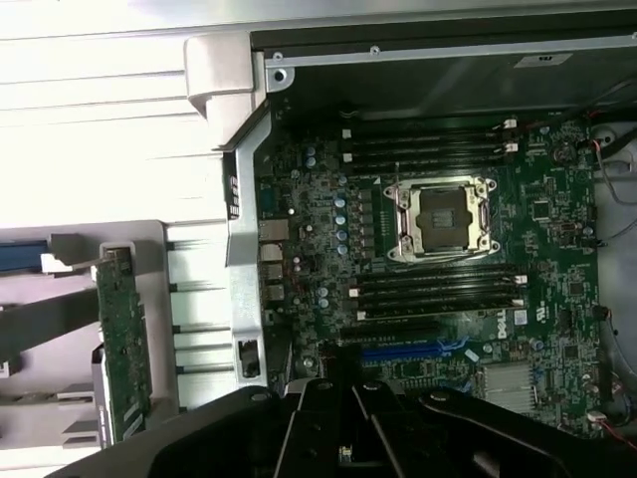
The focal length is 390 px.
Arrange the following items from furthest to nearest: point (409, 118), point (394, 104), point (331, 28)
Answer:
point (409, 118), point (394, 104), point (331, 28)

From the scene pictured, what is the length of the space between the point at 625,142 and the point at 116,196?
0.485 m

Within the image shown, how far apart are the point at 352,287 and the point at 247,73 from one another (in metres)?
0.200

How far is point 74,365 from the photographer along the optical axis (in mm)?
365

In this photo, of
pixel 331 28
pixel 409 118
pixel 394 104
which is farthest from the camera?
pixel 409 118

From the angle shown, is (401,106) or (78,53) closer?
(401,106)

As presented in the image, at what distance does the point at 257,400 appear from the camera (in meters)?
0.099

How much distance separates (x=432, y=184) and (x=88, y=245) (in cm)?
32.1

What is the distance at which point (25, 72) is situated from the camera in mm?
362

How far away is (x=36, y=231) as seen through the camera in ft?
1.188

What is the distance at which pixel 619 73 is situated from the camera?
271mm

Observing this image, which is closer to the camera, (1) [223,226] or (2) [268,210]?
(2) [268,210]

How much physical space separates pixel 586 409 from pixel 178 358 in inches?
15.22

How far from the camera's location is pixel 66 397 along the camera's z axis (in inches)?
13.56

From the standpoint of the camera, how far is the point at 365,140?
0.346 meters

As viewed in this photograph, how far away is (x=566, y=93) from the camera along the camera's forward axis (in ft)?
1.020

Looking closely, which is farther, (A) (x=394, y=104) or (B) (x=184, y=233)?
(B) (x=184, y=233)

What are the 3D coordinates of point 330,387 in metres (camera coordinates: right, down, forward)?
(0.004, 0.040, 0.109)

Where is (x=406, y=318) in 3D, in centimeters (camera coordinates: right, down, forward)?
(8.1, 6.7, 35.4)

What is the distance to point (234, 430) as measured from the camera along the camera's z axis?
0.091 metres

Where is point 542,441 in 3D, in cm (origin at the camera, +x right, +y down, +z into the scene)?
(4.8, 4.2, 8.2)

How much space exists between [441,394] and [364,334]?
0.250 metres

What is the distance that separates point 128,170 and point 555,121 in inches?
15.53
